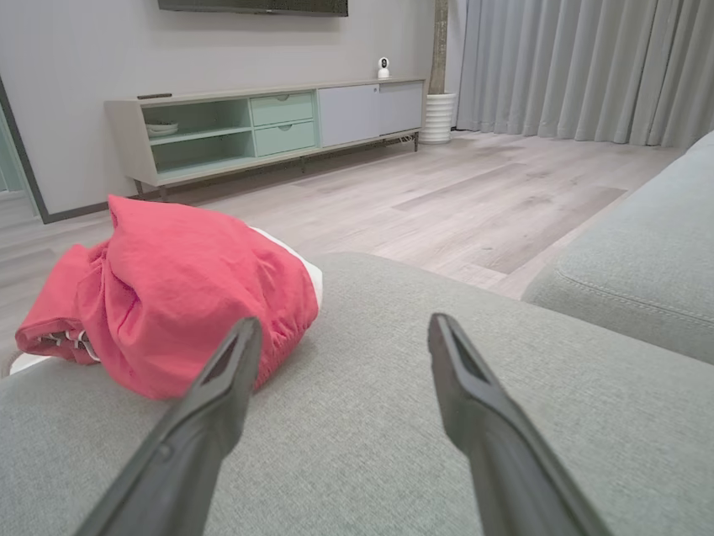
I'd like the distance from the camera to point 359,123. -> 2.69 metres.
Please report how much more distance separates the camera from point 513,50 than from point 461,207. -> 1.64 metres.
distance from camera to point 371,242? -> 1.55 metres.
Compute the depth of point 260,137 in camera coordinates. -> 2.22 metres.
